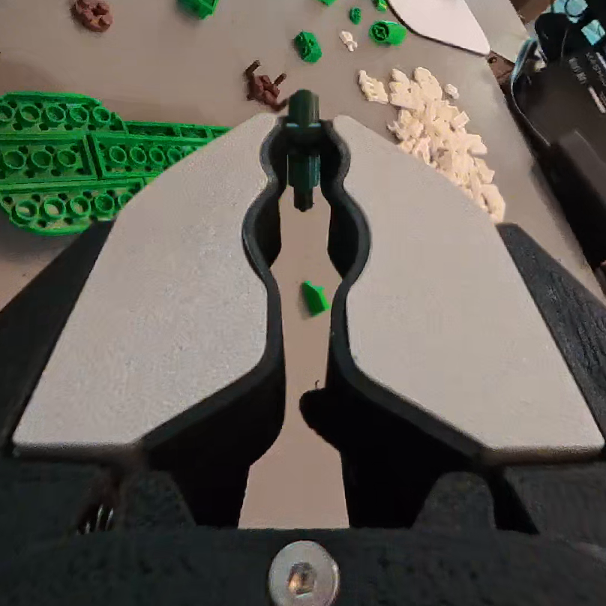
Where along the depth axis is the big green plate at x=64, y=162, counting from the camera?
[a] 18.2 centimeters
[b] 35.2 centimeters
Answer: [a] 18.2 centimeters
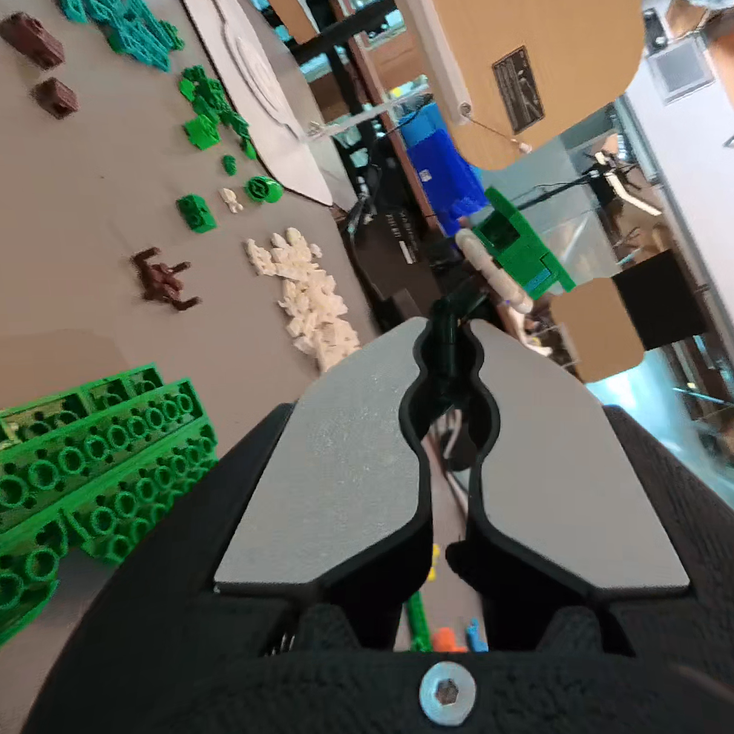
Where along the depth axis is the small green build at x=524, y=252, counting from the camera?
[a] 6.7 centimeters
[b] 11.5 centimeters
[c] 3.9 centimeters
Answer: [b] 11.5 centimeters
